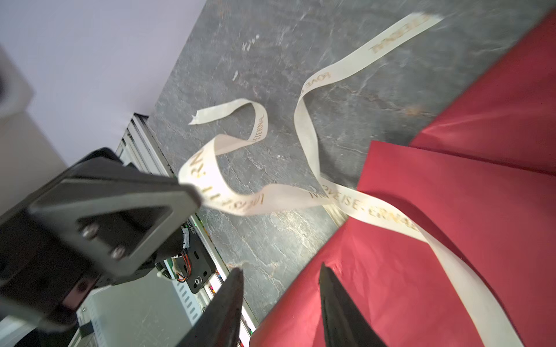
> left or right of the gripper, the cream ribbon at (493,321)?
right
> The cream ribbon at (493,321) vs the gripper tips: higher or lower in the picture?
lower
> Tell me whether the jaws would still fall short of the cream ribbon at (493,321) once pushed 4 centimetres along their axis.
nope
